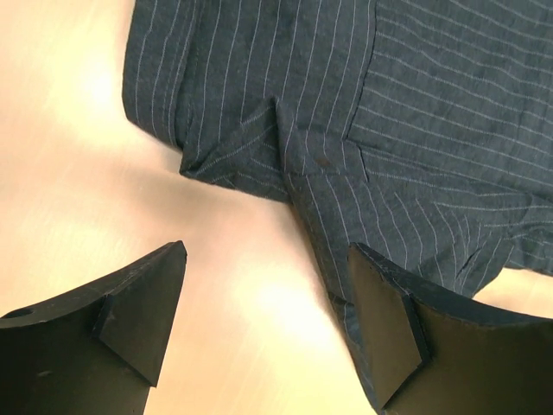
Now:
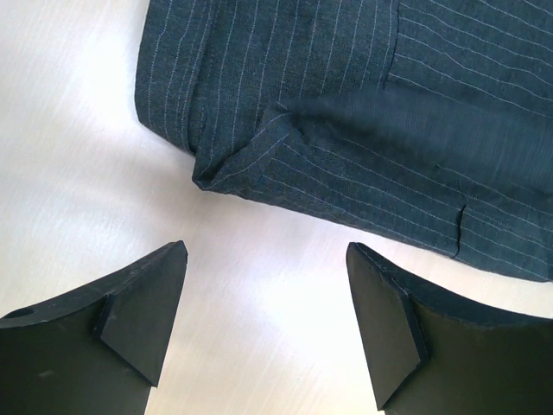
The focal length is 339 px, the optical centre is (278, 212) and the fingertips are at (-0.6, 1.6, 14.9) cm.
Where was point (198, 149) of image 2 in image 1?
[185, 144]
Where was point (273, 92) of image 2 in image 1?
[257, 89]
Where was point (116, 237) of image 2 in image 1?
[106, 233]
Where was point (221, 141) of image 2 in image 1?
[207, 136]
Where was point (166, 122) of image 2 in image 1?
[153, 118]
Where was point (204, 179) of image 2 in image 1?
[191, 170]
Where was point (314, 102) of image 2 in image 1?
[297, 97]
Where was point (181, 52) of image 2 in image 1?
[166, 50]
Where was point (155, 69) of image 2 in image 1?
[141, 67]
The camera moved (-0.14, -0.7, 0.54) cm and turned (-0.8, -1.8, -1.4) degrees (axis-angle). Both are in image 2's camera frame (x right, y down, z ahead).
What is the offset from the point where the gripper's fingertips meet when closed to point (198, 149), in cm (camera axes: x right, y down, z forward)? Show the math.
In image 1: (185, 144)
Lens distortion: small
With the camera's turn undone = (185, 144) rotated by (0.8, 1.8, 1.4) degrees = (198, 138)
Shift in y = 138 - 149 = -11 px
Pixels from centre = 138 - 212 = -74 px
Depth = (focal length * move down - pixels from centre * move ahead) / shift = (339 * (-0.7) - (-74) * 0.54) / (-11) = (-237.3 - (-39.96)) / (-11) = -197.34 / (-11) = 17.9 cm
Right of the camera = (x - centre x) * depth / focal length = (198 - 278) * 17.9 / 339 = -4.2 cm
Down from the camera = (y - centre y) * depth / focal length = (149 - 212) * 17.9 / 339 = -3.3 cm
From the fingertips = (right, down, depth) - fingertips = (-4.2, -3.3, 17.9) - (-0.6, 1.6, 14.9) = (-3.6, -4.9, 3.0) cm
Would the fingertips close on that exact spot? no
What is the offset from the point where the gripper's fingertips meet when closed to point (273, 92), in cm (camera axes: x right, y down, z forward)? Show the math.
In image 1: (257, 89)
Lens distortion: small
With the camera's turn undone = (257, 89) rotated by (0.8, 1.8, 1.4) degrees = (271, 83)
Shift in y = 83 - 92 = -9 px, too small to triangulate
Estimated depth ~ 19.0 cm
Right of the camera = (x - centre x) * depth / focal length = (273 - 278) * 19.0 / 339 = -0.3 cm
Down from the camera = (y - centre y) * depth / focal length = (92 - 212) * 19.0 / 339 = -6.7 cm
From the fingertips = (right, down, depth) - fingertips = (-0.3, -6.7, 19.0) - (-0.6, 1.6, 14.9) = (0.3, -8.3, 4.1) cm
Would the fingertips close on that exact spot? no
